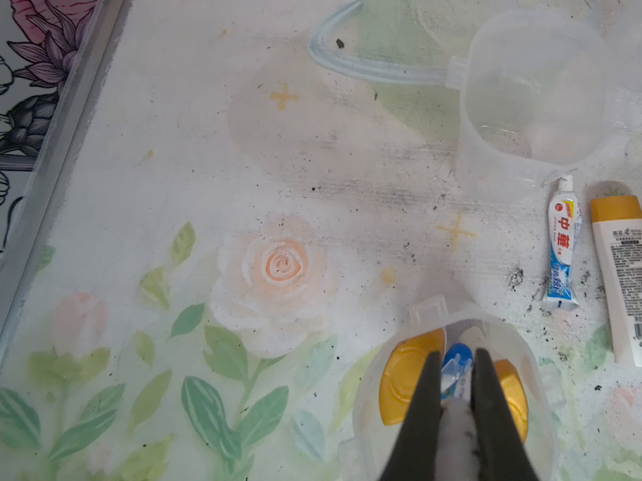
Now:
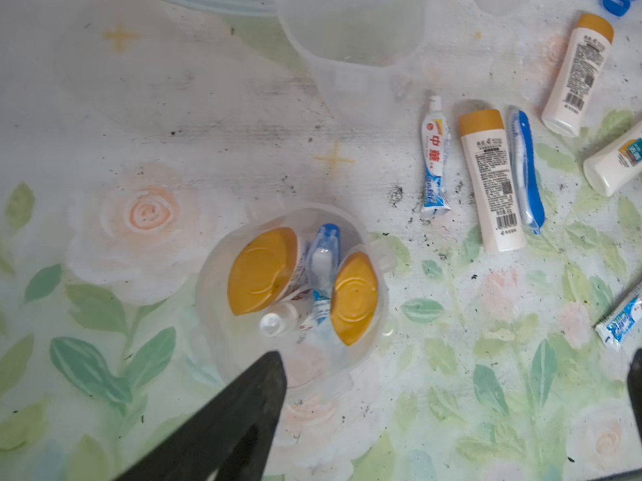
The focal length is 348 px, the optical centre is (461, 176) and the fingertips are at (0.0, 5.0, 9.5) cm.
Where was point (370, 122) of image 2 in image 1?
[495, 195]
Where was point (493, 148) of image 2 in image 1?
[632, 241]
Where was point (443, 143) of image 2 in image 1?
[573, 227]
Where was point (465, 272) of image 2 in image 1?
[587, 380]
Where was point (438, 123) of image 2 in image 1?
[569, 205]
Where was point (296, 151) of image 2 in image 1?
[420, 218]
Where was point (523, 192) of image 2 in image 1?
out of view
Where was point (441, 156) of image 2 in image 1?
[571, 241]
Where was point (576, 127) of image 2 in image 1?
out of view
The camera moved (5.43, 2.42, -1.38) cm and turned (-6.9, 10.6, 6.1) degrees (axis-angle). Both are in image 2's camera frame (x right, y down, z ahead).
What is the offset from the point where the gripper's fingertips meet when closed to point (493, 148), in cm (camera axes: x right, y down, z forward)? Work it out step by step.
Match in image 1: (632, 241)
Lens distortion: small
Without the rotation = (632, 241) rotated by (6.9, -10.6, -6.1) degrees = (560, 182)
Parallax in x = 560 - 493 = 67 px
Pixels from centre = 560 - 461 = 99 px
Depth = (focal length × move right - pixels from centre × move ahead) / parallax = (348 × 5.43 - 99 × (-1.38)) / 67 = (1889.64 - (-136.62)) / 67 = 2026.26 / 67 = 30.2 cm
Right of the camera ≈ 2.8 cm
Down from the camera ≈ -2.2 cm
From the fingertips = (right, down, depth) - fingertips = (2.8, -2.2, 30.2) - (0.0, 5.0, 9.5) = (2.8, -7.2, 20.7) cm
Between the fingers? no
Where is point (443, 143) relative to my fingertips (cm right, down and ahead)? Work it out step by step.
Match in image 1: (573, 227)
Lens distortion: small
Without the rotation = (573, 227) rotated by (6.9, -10.6, -6.1) degrees = (507, 175)
Parallax in x = 507 - 443 = 64 px
Pixels from centre = 507 - 461 = 46 px
Depth = (focal length × move right - pixels from centre × move ahead) / parallax = (348 × 5.43 - 46 × (-1.38)) / 64 = (1889.64 - (-63.48)) / 64 = 1953.12 / 64 = 30.5 cm
Right of the camera ≈ -1.6 cm
Down from the camera ≈ -2.7 cm
From the fingertips = (right, down, depth) - fingertips = (-1.6, -2.7, 30.5) - (0.0, 5.0, 9.5) = (-1.6, -7.7, 21.0) cm
Between the fingers? no
